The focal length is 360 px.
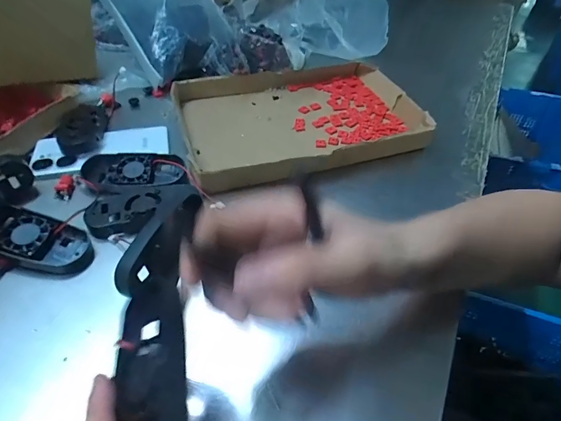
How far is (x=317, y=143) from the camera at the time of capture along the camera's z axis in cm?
47.9

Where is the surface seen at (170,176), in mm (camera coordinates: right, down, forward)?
(-130, -40, 431)

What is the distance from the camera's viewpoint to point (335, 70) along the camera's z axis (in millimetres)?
605

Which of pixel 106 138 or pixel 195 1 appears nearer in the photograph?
pixel 106 138

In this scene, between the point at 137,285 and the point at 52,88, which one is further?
the point at 52,88

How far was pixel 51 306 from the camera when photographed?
319 millimetres

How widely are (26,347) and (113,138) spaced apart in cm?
27.7

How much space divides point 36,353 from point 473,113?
0.616 m

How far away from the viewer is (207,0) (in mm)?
640

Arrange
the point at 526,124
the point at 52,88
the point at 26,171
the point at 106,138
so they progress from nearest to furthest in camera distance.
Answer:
the point at 26,171
the point at 106,138
the point at 52,88
the point at 526,124

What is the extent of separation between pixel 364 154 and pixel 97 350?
1.136 feet

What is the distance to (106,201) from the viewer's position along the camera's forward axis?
0.387m

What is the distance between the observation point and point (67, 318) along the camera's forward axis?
1.014 feet

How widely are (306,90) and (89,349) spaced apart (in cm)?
46.9

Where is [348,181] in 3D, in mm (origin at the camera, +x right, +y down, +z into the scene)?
(88, -38, 469)

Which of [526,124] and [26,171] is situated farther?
[526,124]

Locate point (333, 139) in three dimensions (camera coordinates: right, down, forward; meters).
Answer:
(0.071, -0.095, 0.486)

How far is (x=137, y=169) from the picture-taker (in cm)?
42.3

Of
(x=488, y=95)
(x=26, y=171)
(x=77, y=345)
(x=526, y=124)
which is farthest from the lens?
(x=526, y=124)

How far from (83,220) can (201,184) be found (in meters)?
0.123

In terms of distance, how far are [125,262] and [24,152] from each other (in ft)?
0.859

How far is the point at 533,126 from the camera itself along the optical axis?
1.804 meters

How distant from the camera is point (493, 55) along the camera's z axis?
0.746 m
